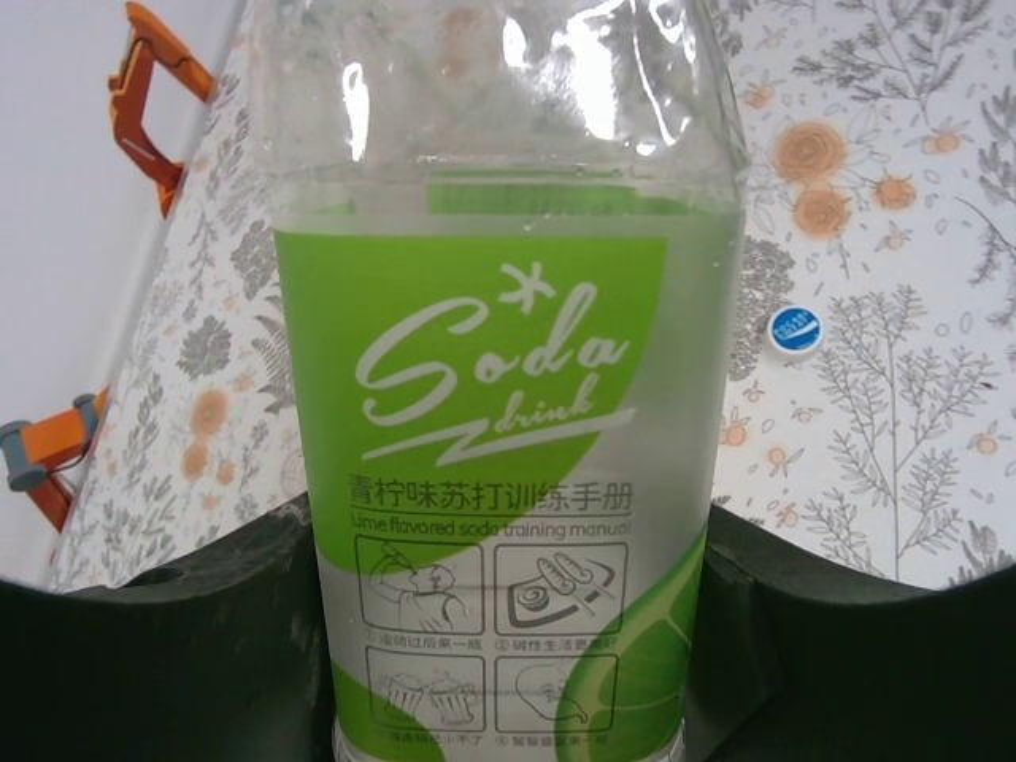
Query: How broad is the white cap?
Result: 2.9 cm
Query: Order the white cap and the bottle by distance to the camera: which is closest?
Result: the bottle
